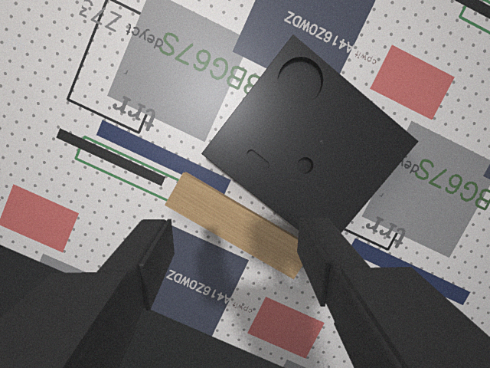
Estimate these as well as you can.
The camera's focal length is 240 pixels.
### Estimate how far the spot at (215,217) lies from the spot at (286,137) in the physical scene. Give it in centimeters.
9.6 centimetres.

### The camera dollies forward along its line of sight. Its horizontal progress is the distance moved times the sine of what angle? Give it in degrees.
5°.

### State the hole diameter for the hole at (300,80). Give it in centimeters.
3.9 centimetres.

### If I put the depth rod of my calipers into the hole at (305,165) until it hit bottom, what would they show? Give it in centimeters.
0.9 centimetres.

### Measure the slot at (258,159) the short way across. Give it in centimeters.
0.8 centimetres.

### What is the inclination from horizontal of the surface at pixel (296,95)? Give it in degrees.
0°.

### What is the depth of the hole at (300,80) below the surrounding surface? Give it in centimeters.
0.7 centimetres.

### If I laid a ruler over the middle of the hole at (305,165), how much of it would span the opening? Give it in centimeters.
1.5 centimetres.

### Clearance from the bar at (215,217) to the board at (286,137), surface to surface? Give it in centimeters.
0.6 centimetres.

